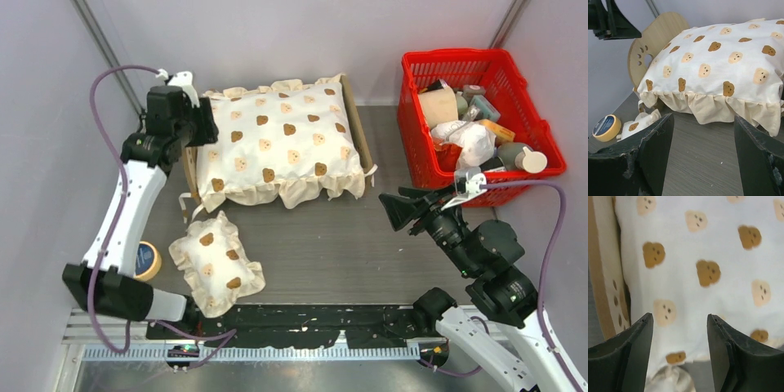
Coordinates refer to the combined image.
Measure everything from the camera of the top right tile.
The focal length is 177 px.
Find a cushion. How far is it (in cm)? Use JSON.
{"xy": [724, 61], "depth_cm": 43.3}
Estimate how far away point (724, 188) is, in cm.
43.4
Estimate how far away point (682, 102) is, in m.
0.52
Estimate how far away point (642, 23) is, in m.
0.91
